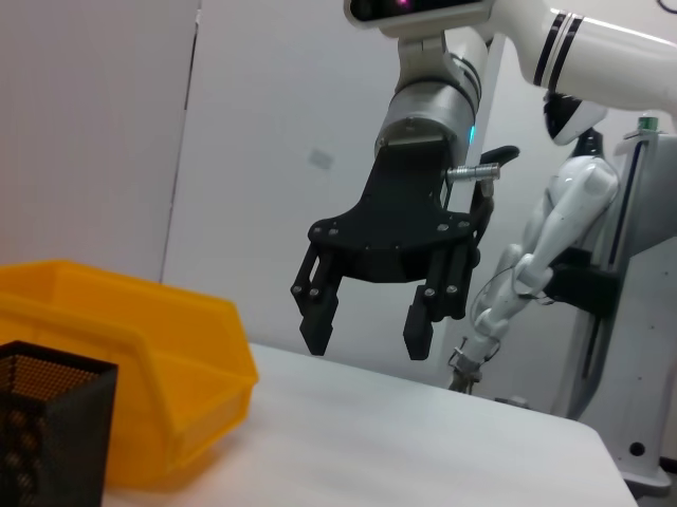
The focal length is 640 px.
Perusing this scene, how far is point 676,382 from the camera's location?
1887 millimetres

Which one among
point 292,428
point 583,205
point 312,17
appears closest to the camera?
point 292,428

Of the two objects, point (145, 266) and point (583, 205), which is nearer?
point (145, 266)

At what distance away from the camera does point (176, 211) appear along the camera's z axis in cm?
87.9

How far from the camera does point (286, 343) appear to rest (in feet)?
2.86

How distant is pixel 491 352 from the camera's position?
77.06 inches

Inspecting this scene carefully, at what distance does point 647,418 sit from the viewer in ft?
6.21

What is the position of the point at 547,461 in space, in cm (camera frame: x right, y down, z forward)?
(21.2, 20.2, 64.0)

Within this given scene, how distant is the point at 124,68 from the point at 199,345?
348 mm

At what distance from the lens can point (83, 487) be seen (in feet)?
1.21

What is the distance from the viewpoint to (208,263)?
0.88m

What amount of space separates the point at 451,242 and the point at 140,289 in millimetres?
303

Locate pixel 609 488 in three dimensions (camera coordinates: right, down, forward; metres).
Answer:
(0.257, 0.216, 0.604)

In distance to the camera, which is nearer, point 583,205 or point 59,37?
point 59,37

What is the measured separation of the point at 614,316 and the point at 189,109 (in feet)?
4.87

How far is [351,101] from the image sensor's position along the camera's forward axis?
82.9 centimetres

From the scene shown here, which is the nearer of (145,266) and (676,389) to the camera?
(145,266)

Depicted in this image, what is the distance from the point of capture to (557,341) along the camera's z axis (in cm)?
242.7

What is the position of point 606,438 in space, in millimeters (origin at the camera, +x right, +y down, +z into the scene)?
(808, 540, 1917)

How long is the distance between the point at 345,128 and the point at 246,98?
0.14 m

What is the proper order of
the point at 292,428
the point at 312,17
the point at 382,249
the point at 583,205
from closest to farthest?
1. the point at 382,249
2. the point at 292,428
3. the point at 312,17
4. the point at 583,205

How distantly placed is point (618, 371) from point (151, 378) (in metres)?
1.77

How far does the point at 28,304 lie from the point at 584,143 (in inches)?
72.53
